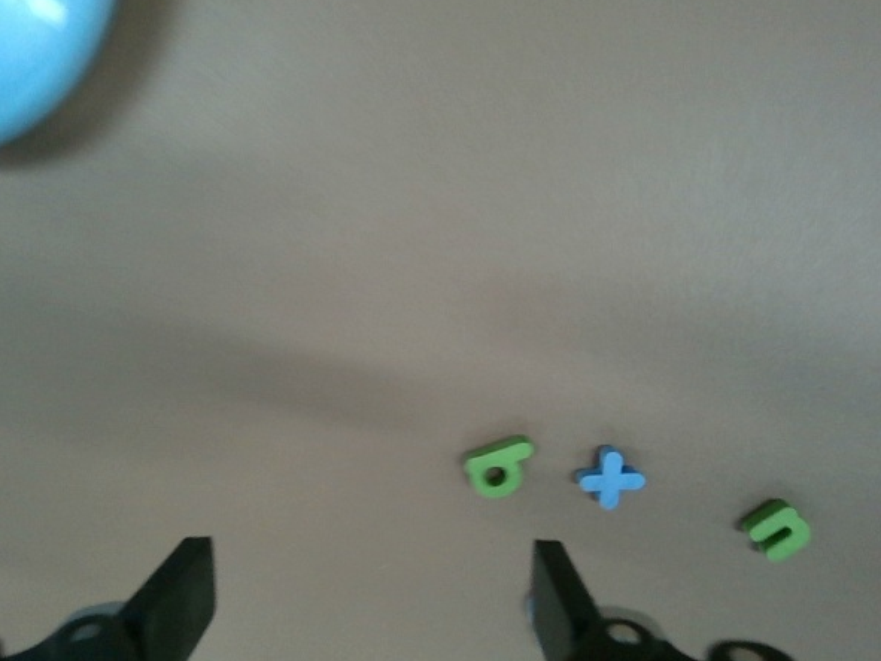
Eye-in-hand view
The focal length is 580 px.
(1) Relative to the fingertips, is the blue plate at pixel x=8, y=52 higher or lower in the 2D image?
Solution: Higher
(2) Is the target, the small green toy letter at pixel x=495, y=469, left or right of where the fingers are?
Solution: Right
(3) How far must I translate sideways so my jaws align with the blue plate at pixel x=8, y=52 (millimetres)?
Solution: 160 mm left
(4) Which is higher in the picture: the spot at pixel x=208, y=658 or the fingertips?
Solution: The fingertips
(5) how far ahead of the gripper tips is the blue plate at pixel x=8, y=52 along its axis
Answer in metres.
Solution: Approx. 0.096 m
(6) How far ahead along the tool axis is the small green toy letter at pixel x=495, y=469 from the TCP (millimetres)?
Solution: Approx. 120 mm
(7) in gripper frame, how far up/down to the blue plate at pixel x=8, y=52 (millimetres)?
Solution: 184 mm up
